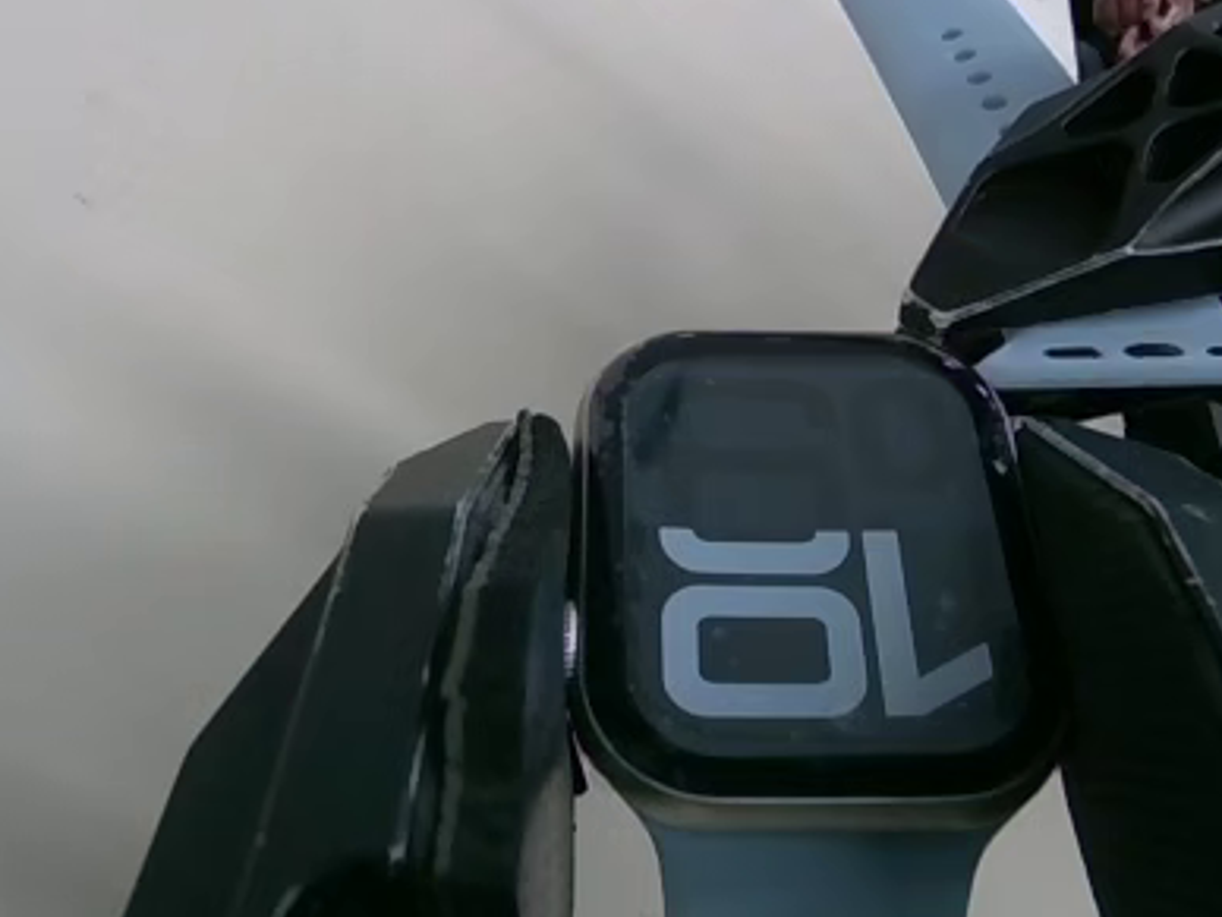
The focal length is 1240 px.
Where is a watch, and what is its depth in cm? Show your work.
Location: (810, 691)
Opposite edges: (581, 734), (1056, 734)
Span in pixels = 1056 - 581 = 475 px
True span ≈ 3.1 cm
Depth = focal length × true span / span in pixels = 1240 × 3.1 / 475 = 8.1 cm
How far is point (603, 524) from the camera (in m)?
0.088
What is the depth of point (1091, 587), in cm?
8.2
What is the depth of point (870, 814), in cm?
7.8
